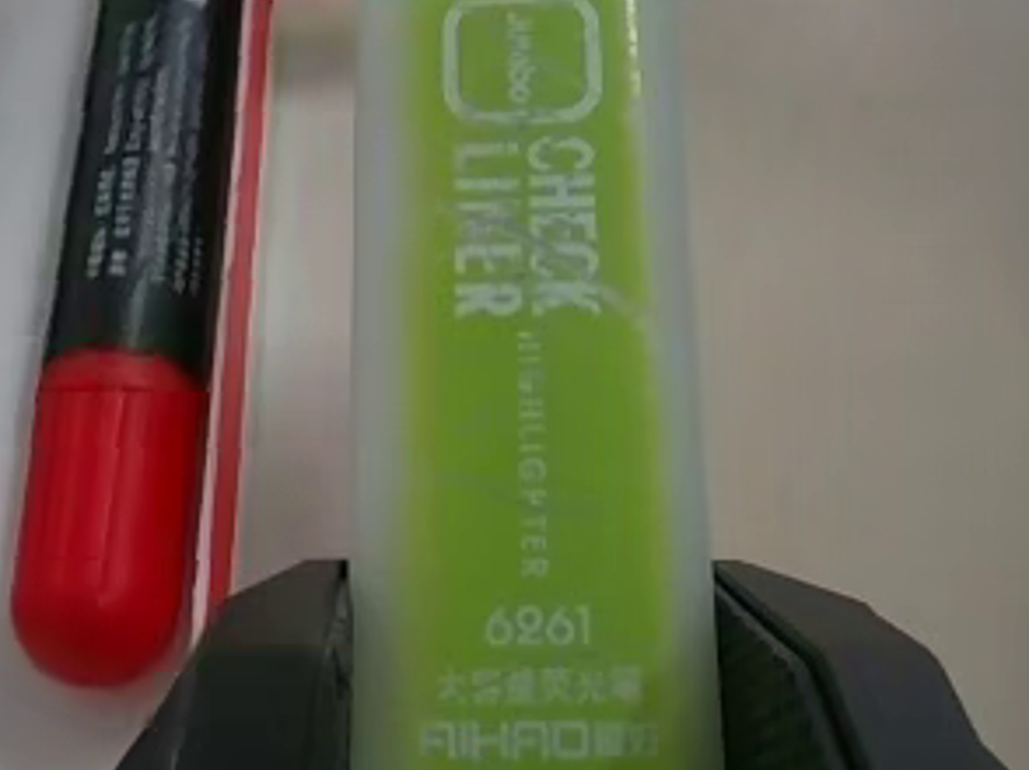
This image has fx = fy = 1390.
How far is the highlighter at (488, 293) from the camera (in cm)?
10.1
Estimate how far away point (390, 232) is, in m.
0.101
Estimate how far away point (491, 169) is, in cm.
10.0
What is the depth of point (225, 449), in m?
0.149
